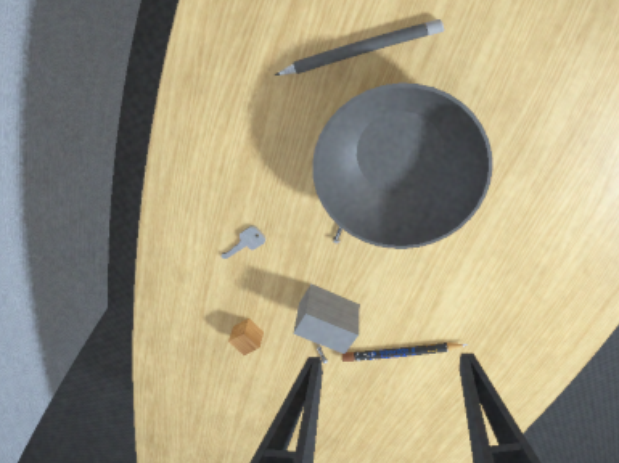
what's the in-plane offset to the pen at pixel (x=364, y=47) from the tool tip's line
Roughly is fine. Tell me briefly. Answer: Move 0.01 m to the left and 0.04 m up.
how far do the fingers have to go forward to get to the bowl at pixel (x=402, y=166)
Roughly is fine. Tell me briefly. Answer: Still 0.27 m.
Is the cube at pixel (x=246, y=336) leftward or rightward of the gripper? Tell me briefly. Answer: From what I can see, left.
